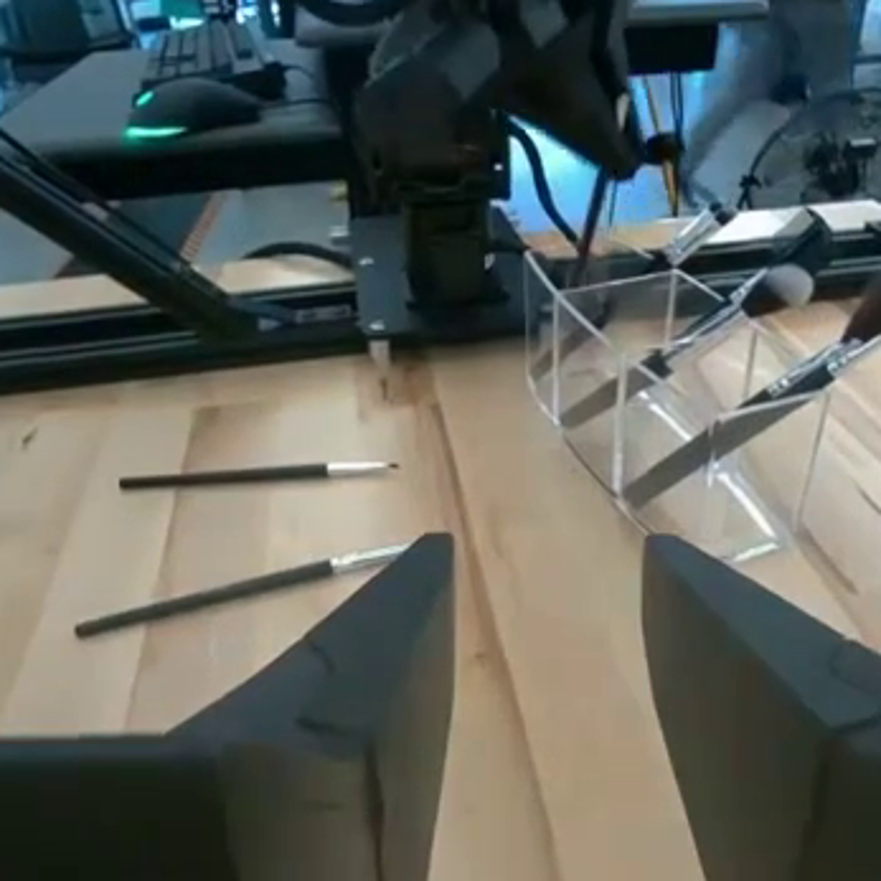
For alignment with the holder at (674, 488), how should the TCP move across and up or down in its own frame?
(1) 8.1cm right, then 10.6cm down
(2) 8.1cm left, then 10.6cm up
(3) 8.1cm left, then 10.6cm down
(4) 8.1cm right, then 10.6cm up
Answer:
1
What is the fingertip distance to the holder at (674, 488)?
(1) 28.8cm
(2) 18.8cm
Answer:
1
